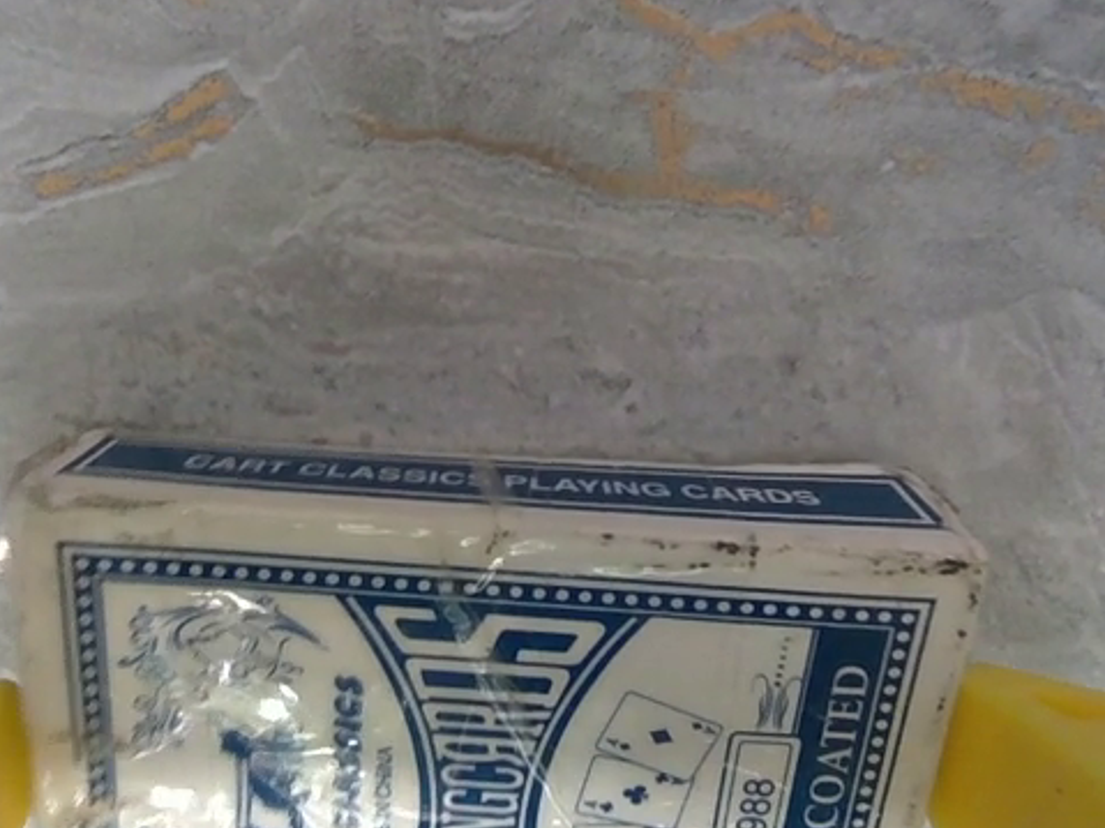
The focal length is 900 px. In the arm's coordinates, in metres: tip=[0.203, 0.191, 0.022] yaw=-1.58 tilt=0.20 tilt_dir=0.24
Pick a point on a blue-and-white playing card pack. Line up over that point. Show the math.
Blue-and-white playing card pack: pixel (506, 723)
Where the gripper would land: (472, 715)
Offset right in the image: about 0.003 m
Offset up in the image: about 0.003 m
Image right, in the arm's axes = (cos(yaw), sin(yaw)) = (cos(-1.58), sin(-1.58)) = (-0.009, -1.000)
Image up, in the arm's axes = (-sin(yaw), cos(yaw)) = (1.000, -0.009)
Move = offset right * image right + offset up * image up = 0.003 * (-0.009, -1.000) + 0.003 * (1.000, -0.009) = (0.003, -0.003) m
Target = tip + move = (0.203, 0.191) + (0.003, -0.003) = (0.206, 0.188) m
Length of the move = sqrt(0.003^2 + (-0.003)^2) = 0.004 m
Lined up to begin with (within 0.02 m)? 0.004 < 0.02, so yes
